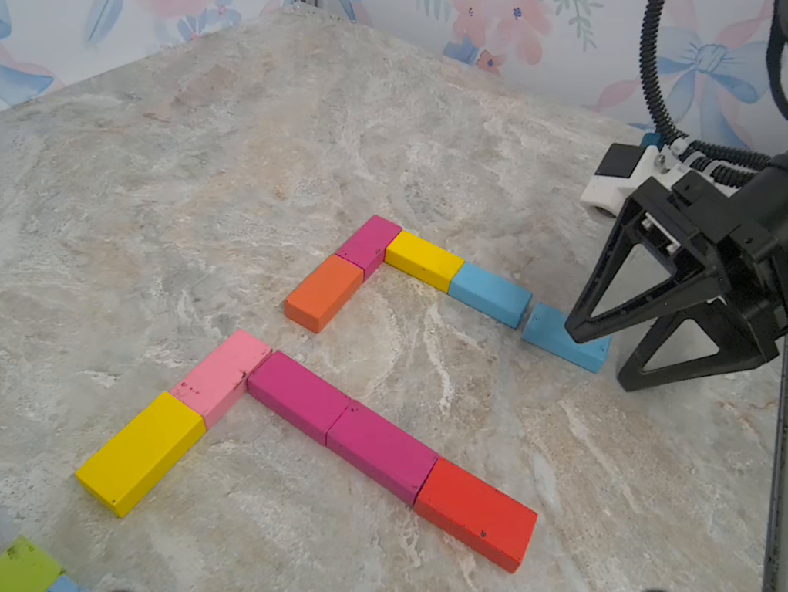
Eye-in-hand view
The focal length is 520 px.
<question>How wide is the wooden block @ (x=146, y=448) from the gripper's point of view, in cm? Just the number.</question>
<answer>3.3</answer>
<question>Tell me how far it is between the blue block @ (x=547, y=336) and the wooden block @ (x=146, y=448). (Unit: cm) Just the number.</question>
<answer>26.5</answer>
